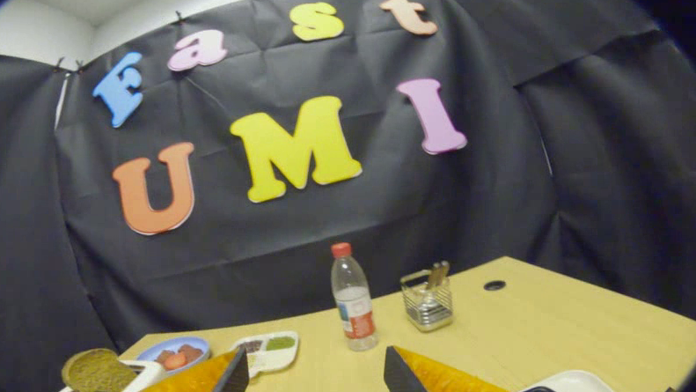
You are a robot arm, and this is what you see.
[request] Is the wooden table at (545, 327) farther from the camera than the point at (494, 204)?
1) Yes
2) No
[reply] 2
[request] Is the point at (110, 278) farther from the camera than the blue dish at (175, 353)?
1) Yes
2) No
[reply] 1
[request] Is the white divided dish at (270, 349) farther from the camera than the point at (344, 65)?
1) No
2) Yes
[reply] 1
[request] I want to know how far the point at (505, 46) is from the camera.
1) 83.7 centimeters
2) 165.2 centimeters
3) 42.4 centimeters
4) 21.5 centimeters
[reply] 1
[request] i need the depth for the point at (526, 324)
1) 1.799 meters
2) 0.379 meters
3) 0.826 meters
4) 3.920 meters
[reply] 2
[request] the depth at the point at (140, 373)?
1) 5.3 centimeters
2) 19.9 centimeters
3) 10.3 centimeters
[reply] 2
